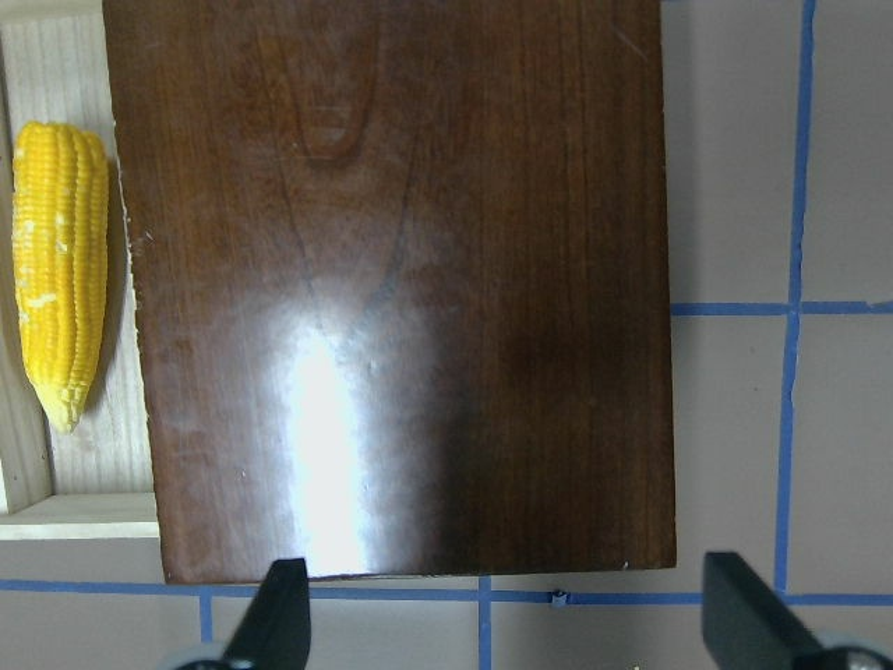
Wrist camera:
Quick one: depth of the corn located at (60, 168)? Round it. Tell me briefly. 0.36 meters, roughly.
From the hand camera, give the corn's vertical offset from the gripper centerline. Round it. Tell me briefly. A correction of 0.13 meters up.
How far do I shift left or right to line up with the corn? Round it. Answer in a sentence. It comes to 0.23 meters left.
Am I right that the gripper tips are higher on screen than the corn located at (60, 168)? No.
